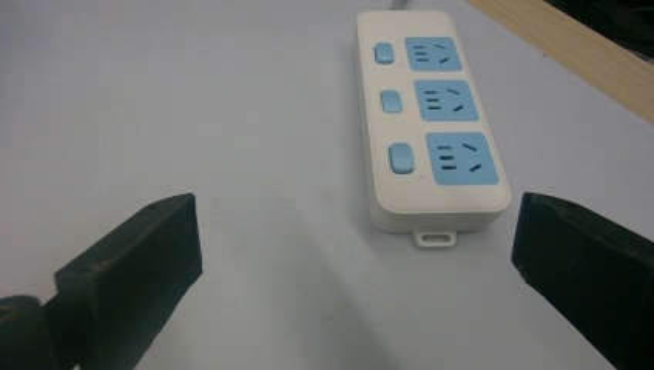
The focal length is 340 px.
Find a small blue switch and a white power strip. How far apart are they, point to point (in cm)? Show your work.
Small blue switch: at (400, 153), depth ≈ 18.0 cm
White power strip: at (438, 193), depth ≈ 17.0 cm
Difference across the image ≈ 2.7 cm
Depth difference = 18.0 − 17.0 = 1.0 cm
Total distance = √(difference across the image² + depth difference²) = √(2.7² + 1.0²) = 2.9 cm
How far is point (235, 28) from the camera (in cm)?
28.4
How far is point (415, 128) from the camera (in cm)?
19.1
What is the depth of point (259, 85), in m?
0.25
